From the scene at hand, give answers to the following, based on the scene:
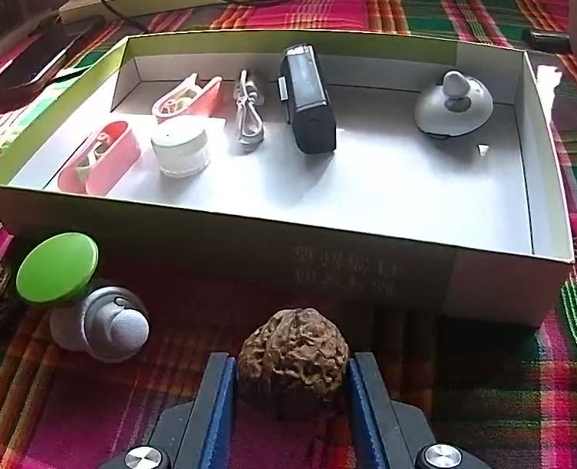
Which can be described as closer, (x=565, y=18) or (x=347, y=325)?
(x=347, y=325)

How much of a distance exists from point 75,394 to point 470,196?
0.176 metres

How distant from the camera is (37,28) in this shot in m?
0.473

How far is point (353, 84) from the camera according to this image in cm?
25.7

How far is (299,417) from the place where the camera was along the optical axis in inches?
4.25

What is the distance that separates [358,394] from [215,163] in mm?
151

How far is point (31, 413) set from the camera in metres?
0.143

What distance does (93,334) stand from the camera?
14.5 centimetres

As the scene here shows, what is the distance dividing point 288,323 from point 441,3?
0.365m

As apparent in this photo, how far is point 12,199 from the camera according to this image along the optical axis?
0.596 feet

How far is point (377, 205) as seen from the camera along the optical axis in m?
0.195

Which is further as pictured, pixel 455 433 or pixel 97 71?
pixel 97 71

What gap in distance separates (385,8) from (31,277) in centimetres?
34.5

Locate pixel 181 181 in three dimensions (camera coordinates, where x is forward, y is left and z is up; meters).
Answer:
(0.219, 0.050, 0.025)

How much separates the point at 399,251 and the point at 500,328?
0.160 ft

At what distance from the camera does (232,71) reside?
10.71 inches

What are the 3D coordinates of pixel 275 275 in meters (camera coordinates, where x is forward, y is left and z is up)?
(0.163, 0.004, -0.014)

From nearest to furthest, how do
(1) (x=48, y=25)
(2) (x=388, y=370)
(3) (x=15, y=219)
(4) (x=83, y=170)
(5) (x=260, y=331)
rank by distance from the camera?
(5) (x=260, y=331)
(2) (x=388, y=370)
(3) (x=15, y=219)
(4) (x=83, y=170)
(1) (x=48, y=25)

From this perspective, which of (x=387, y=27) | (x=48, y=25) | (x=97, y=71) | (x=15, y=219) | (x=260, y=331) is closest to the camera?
(x=260, y=331)

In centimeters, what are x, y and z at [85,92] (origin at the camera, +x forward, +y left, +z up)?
(24.8, 11.7, 8.3)

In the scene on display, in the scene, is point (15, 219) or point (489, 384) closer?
point (489, 384)

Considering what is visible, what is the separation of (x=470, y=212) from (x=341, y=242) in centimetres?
7.5

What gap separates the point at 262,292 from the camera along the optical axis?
0.559 feet
